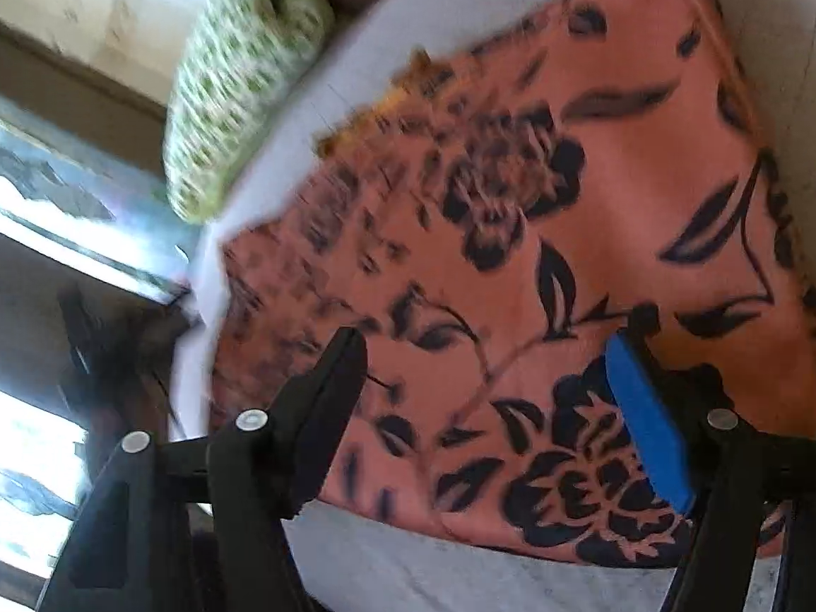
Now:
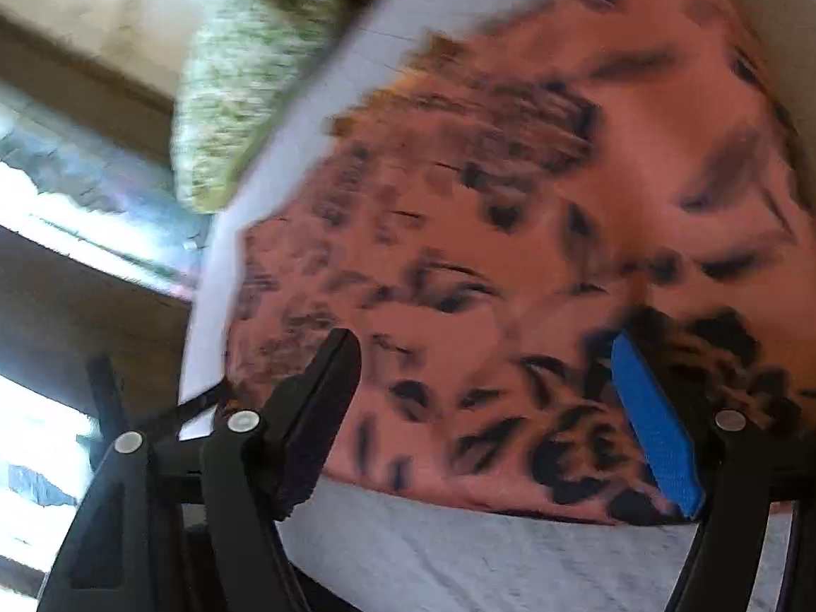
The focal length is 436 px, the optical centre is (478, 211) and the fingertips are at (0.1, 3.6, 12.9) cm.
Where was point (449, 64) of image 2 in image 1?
[433, 87]
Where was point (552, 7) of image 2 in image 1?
[537, 31]
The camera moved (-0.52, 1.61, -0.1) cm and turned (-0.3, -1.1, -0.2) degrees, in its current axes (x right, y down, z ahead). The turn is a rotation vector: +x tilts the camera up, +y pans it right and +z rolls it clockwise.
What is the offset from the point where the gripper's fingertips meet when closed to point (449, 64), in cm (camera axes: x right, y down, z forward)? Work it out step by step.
Match in image 1: (433, 87)
Lens distortion: too large to triangulate
Depth by eye ≈ 28.8 cm
Right of the camera ≈ -2.0 cm
Down from the camera ≈ -10.1 cm
Offset = (right, down, depth) − fingertips = (-2.0, -10.1, 28.8) − (0.1, 3.6, 12.9) = (-2.1, -13.7, 15.9) cm
If I closed now, would that point be between the fingertips? no
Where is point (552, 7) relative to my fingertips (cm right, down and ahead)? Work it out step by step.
Match in image 1: (537, 31)
Lens distortion: too large to triangulate
Depth by eye ≈ 22.0 cm
Right of the camera ≈ 4.1 cm
Down from the camera ≈ -11.3 cm
Offset = (right, down, depth) − fingertips = (4.1, -11.3, 22.0) − (0.1, 3.6, 12.9) = (4.0, -14.9, 9.1) cm
If I closed now, would that point be between the fingertips? no
